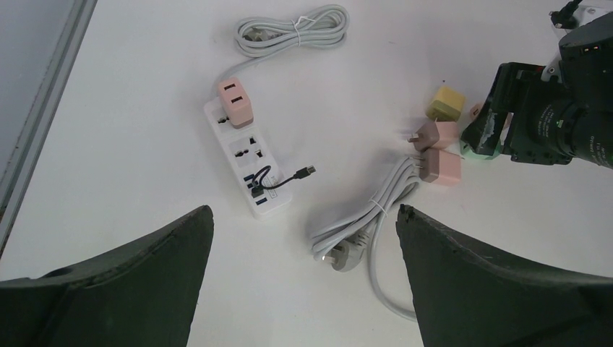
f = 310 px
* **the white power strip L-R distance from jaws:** Left 68 millimeters
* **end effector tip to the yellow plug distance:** 360 millimeters
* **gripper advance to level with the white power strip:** 171 millimeters
